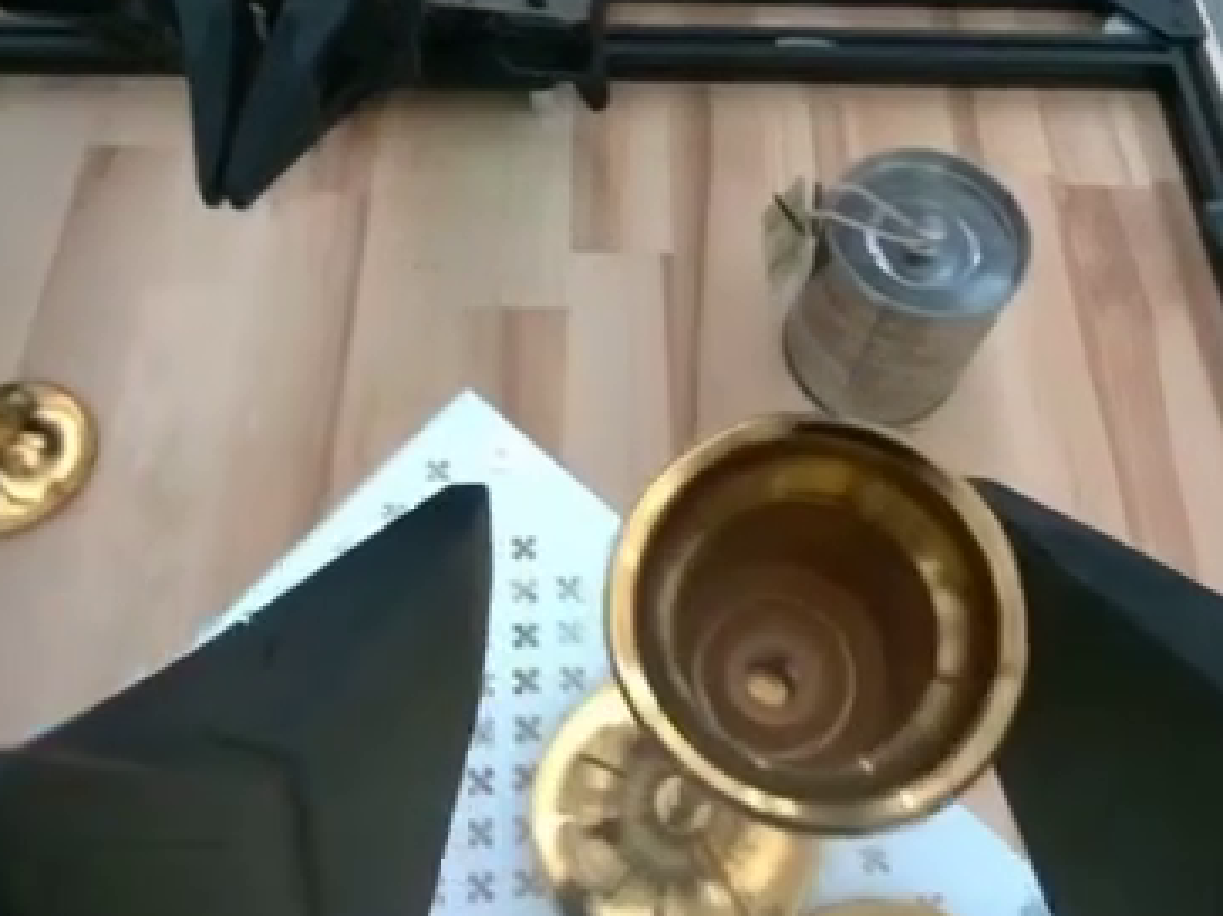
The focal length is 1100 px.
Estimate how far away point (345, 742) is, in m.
0.067
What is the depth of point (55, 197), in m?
0.505
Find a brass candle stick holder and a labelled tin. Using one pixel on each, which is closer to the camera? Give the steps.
Brass candle stick holder: pixel (800, 718), depth ≈ 8.9 cm
Labelled tin: pixel (918, 264), depth ≈ 39.2 cm
Comparison: 8.9 < 39.2
Closer to the camera: brass candle stick holder
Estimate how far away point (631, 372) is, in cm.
46.7
